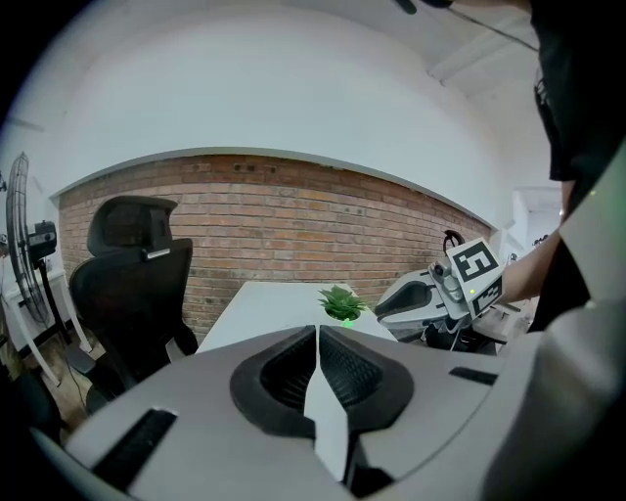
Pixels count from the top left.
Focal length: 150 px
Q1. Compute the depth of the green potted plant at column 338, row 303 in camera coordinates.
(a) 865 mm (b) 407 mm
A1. (b)

